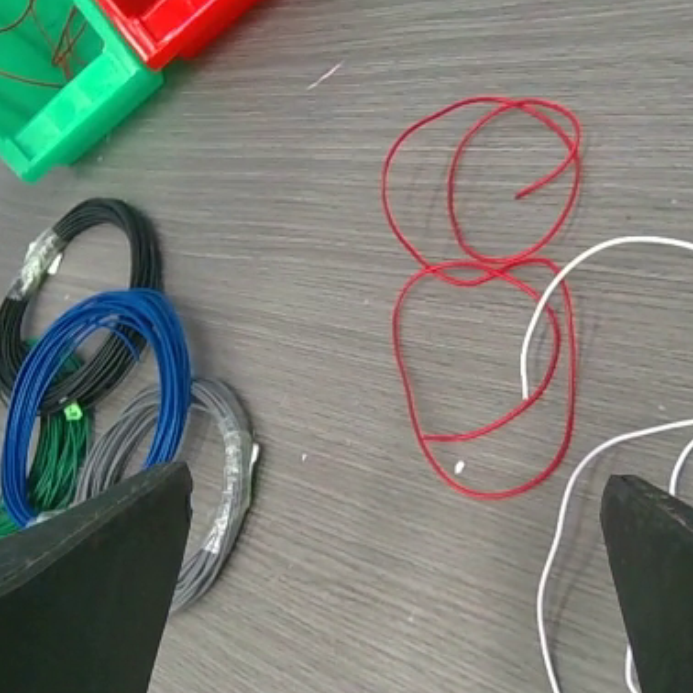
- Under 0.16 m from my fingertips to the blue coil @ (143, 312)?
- no
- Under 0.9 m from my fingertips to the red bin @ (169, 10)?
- yes
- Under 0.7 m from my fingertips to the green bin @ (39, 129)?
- yes
